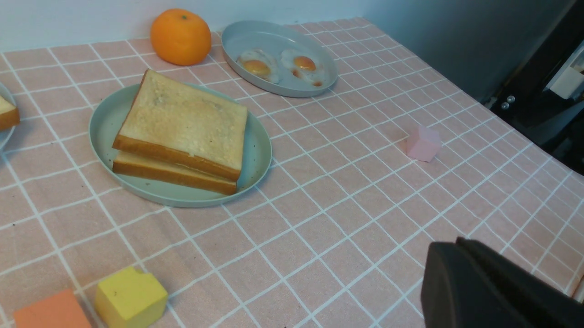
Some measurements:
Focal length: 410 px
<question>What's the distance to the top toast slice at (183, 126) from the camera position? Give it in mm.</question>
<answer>455 millimetres</answer>
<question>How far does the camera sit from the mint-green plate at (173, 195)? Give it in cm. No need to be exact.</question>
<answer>43 centimetres</answer>
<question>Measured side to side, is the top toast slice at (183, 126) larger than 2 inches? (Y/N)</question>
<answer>Y</answer>
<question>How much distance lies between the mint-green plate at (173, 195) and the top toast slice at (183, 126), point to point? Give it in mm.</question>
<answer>77 millimetres</answer>
